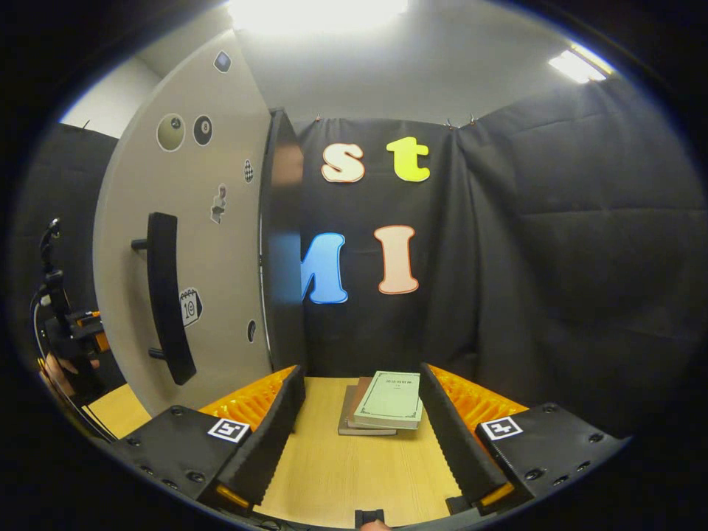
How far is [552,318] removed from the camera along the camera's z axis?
495 mm

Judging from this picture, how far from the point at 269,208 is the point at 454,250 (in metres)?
0.725

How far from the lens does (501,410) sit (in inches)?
2.79

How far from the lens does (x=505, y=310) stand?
0.645 meters

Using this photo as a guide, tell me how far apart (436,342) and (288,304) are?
631mm

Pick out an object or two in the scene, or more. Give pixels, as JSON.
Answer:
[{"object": "light wooden table", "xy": [345, 472]}]

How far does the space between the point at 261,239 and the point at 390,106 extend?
3.728ft

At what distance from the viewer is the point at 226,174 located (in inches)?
10.64

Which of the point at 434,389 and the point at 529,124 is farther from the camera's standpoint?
the point at 529,124

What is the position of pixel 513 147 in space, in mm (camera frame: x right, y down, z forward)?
(575, -496, 606)

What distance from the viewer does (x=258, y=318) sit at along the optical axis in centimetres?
39.3

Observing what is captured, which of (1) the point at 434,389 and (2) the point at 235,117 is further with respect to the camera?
(2) the point at 235,117

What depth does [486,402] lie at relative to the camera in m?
0.080

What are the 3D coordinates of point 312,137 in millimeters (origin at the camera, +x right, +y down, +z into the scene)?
(-198, -679, 940)

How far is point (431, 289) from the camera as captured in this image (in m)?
0.892

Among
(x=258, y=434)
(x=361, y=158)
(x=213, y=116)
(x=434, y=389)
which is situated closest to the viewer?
(x=258, y=434)

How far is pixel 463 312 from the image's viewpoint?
2.714ft

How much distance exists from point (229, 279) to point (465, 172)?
99.6 cm
